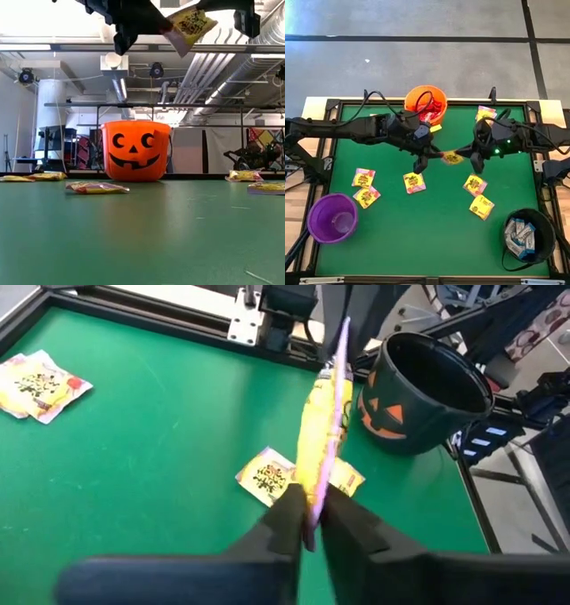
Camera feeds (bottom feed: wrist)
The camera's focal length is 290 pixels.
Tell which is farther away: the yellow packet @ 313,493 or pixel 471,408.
Pixel 471,408.

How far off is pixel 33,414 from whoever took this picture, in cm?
Around 34.4 centimetres.

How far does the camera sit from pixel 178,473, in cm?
Around 35.9 centimetres.

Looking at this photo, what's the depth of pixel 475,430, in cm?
Around 64.0 centimetres.

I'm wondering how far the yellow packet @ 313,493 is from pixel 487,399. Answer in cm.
Around 43.2 centimetres.

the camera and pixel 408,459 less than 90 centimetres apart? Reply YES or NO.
YES.

